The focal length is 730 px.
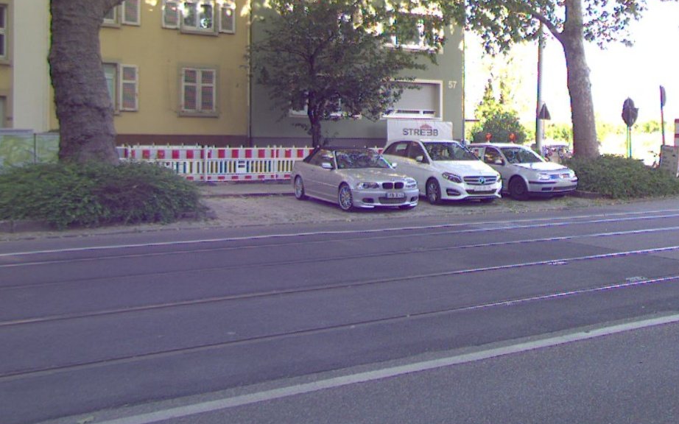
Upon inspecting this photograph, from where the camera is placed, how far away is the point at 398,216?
531 inches

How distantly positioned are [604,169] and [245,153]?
1041cm

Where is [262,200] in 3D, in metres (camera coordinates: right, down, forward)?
(-1.70, -0.27, 16.96)

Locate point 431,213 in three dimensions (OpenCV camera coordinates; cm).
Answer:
(185, 4, 1436)

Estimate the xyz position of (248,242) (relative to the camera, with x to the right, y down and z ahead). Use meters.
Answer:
(-1.19, 0.38, 10.05)

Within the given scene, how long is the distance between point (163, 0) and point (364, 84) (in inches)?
309

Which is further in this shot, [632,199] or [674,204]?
[632,199]

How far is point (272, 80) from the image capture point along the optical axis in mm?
28329

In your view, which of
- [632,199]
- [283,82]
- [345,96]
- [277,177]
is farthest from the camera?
[345,96]

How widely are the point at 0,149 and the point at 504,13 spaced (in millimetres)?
12794

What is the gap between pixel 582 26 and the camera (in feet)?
82.2

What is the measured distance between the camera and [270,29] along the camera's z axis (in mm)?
25082

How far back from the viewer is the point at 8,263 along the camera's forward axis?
8555mm

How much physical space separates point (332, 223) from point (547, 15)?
13.0 m

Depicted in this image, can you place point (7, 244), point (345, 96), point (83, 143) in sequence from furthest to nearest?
point (345, 96) → point (83, 143) → point (7, 244)

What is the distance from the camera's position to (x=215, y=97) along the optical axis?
2794cm

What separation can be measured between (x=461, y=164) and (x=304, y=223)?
239 inches

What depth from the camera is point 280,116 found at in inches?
1128

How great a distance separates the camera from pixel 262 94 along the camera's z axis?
2818 centimetres

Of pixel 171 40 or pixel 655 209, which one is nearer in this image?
pixel 655 209

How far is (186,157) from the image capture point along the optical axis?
2142 cm

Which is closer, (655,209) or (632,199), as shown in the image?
(655,209)

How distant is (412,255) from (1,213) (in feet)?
26.1
